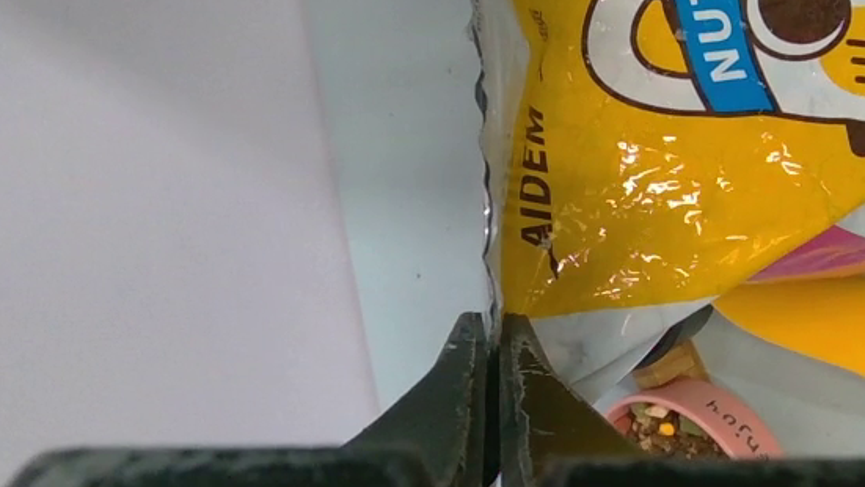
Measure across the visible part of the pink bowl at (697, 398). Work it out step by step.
True size ≈ 8.6 cm
Edges: (626, 398), (769, 431)
Size in the image = √((769 − 626)² + (431 − 398)²) = 147 px
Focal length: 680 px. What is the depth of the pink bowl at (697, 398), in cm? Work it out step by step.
Distance = focal length × true size ÷ size in the image = 680 × 8.6 ÷ 147 = 39.8 cm
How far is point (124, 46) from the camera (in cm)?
63.2
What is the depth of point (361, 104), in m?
0.693
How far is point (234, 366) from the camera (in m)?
0.724
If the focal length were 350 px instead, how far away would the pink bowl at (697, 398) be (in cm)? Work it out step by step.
Distance = focal length × true size ÷ size in the image = 350 × 8.6 ÷ 147 = 20.5 cm
